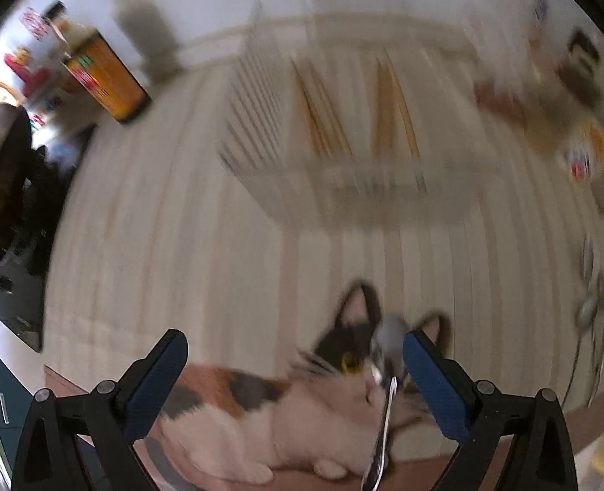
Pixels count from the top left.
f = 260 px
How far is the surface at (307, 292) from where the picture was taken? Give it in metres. 0.201
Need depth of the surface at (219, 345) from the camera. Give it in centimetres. 19.7
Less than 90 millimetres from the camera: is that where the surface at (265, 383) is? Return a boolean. false
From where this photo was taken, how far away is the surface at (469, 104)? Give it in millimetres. 232
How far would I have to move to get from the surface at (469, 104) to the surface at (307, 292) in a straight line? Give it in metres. 0.282
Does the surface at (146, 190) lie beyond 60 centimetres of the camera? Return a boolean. false
